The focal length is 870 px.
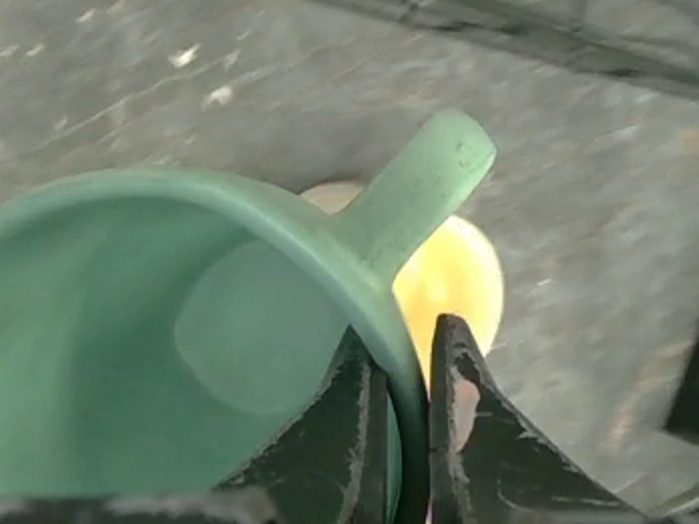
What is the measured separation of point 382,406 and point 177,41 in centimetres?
33.4

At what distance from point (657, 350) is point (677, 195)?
0.361 feet

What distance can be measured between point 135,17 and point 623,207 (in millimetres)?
331

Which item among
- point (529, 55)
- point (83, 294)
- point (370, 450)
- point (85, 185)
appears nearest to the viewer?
point (370, 450)

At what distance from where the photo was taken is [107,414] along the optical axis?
0.571 feet

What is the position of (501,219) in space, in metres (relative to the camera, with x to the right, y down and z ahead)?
(0.091, -0.025, 0.512)

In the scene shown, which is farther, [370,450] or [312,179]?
[312,179]

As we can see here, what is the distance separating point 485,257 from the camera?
40.5 centimetres

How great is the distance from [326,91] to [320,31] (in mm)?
30

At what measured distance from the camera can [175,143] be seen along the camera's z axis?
414 mm

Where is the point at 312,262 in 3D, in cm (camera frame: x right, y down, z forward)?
(-0.5, 0.0, 11.6)

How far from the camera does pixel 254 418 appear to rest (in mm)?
186

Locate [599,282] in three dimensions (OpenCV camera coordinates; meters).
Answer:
(0.165, 0.013, 0.561)

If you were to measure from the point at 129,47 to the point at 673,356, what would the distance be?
1.400ft

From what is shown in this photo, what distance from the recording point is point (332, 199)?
448 mm

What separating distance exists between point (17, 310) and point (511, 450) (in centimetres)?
9.8

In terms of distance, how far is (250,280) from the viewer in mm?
180

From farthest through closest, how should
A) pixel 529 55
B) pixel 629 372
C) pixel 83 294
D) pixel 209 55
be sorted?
pixel 629 372 > pixel 529 55 > pixel 209 55 > pixel 83 294

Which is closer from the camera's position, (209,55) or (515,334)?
(209,55)

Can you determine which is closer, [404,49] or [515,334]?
[404,49]

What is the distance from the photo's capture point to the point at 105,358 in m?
0.173

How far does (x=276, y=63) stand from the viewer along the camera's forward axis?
1.410 feet

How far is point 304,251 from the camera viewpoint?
0.116 m
